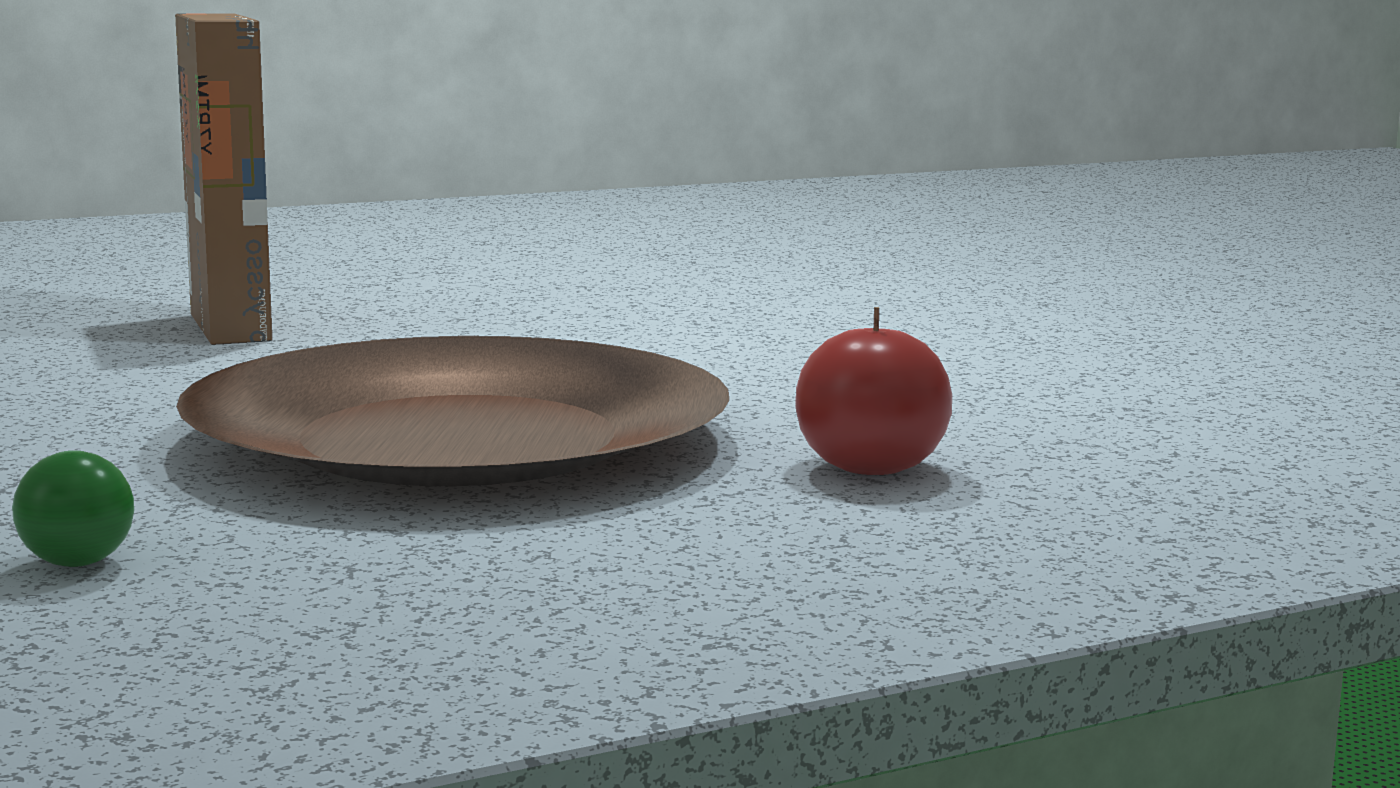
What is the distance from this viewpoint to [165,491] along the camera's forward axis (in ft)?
2.594

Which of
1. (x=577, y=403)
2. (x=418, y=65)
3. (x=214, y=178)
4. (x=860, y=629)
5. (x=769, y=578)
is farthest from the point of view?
(x=418, y=65)

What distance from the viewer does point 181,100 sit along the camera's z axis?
43.73 inches

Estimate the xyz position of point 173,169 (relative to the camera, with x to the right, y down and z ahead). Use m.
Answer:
(-0.437, -0.186, 1.558)

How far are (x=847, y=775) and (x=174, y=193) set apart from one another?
1.121 m

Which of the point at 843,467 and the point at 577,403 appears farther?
the point at 577,403

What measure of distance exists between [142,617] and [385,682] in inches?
4.23

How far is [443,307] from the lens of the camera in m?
1.186

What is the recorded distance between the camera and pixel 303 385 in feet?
3.031

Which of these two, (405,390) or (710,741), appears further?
(405,390)

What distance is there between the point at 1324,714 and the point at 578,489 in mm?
1808

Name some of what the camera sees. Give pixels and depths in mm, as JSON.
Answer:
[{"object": "box", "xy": [224, 176], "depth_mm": 1050}]

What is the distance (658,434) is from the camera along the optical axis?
83.7 centimetres

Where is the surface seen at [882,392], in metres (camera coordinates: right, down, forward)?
(0.077, -0.001, 0.794)

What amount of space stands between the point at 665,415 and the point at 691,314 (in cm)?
30.3

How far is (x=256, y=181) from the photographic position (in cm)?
105.7

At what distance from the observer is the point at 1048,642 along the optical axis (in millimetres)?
634

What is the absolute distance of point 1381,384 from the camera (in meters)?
1.013
